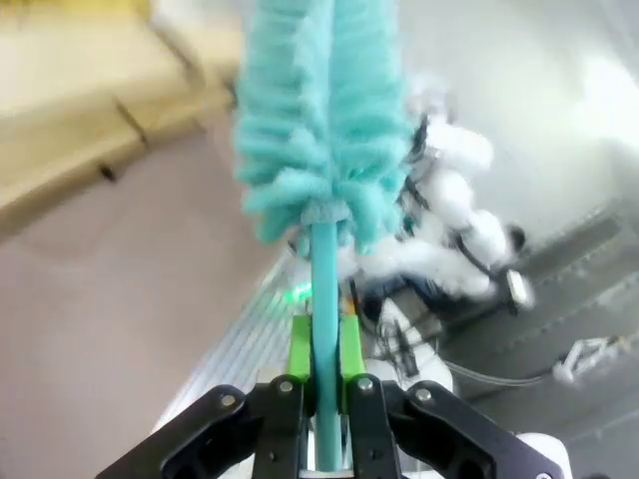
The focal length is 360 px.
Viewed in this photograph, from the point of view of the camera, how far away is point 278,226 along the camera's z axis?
13.3 centimetres

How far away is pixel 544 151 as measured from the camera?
3.112m

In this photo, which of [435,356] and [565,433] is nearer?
[435,356]

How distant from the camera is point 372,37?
12.2 centimetres

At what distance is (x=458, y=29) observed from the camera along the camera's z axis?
2.774 m

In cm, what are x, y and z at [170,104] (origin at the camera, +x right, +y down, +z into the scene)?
(-34.9, -32.6, 74.6)

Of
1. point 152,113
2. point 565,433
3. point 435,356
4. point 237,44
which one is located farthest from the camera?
point 565,433

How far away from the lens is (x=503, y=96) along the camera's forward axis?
298.2 centimetres

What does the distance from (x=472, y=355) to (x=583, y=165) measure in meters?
2.294

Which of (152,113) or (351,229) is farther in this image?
(152,113)

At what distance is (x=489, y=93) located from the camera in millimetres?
3010

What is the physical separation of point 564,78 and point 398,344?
3.124 metres

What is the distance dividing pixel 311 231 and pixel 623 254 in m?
3.859

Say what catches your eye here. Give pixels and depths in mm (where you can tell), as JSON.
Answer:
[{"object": "wooden boards", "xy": [89, 100]}, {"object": "tabletop", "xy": [90, 130], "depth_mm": 543}, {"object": "teal fluffy duster", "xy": [320, 111], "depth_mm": 118}]

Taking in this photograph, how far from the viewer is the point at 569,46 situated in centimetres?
224.6

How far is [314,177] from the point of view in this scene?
120 millimetres

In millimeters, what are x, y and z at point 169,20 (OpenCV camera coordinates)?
(-299, -442, 573)

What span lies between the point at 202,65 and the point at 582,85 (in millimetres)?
3446
